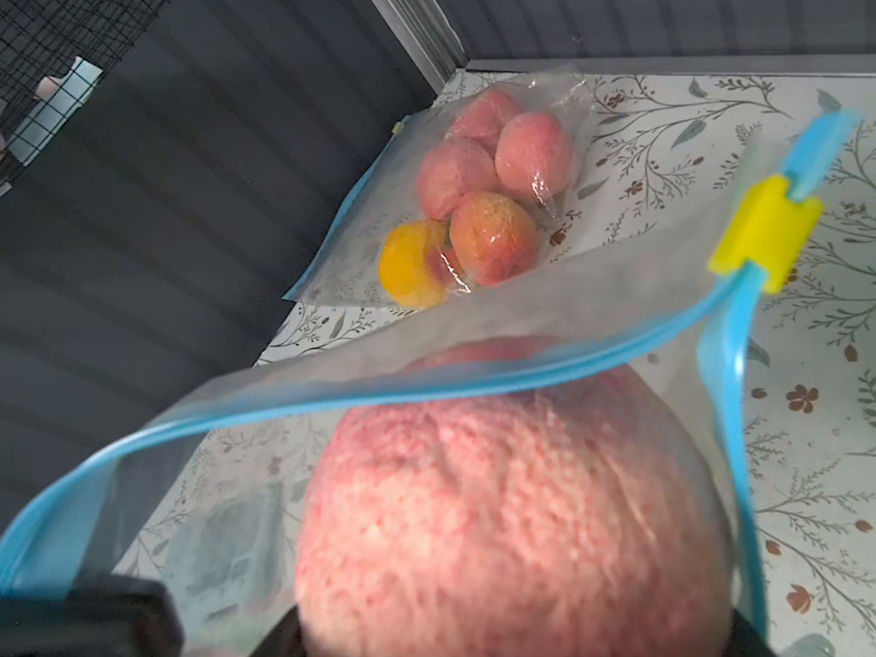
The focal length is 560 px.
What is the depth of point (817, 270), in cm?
35.6
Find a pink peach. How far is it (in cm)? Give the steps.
Pixel: (505, 572)
Opposite edges: (304, 631), (733, 555)
Apparent span = sqrt((733 - 304)^2 + (631 - 555)^2) = 436 px
Actual span: about 6.4 cm
Depth = focal length * actual span / apparent span = 560 * 6.4 / 436 = 8.2 cm
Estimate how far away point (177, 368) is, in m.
0.60
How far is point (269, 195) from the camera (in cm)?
63.0
